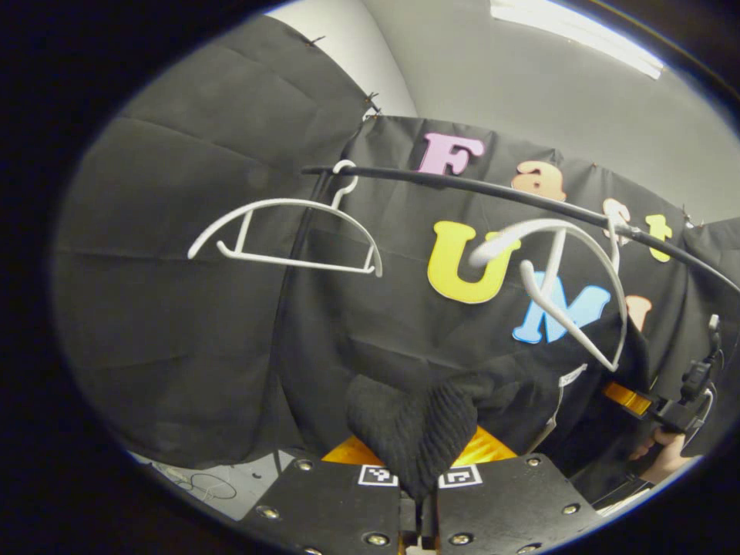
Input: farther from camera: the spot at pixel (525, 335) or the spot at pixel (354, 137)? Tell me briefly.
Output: My answer is the spot at pixel (354, 137).
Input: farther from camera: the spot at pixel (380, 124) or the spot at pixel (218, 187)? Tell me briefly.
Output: My answer is the spot at pixel (380, 124).
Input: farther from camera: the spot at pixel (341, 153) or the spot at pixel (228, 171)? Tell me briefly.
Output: My answer is the spot at pixel (341, 153).
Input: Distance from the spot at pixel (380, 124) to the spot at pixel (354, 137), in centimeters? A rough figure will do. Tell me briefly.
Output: Looks like 20 centimeters.
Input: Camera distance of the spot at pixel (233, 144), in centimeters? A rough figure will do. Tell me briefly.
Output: Roughly 69 centimeters.
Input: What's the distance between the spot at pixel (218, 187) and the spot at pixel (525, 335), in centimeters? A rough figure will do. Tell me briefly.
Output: I get 117 centimeters.
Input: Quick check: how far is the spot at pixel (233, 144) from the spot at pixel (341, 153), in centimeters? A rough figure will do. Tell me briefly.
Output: Somewhere around 68 centimeters.
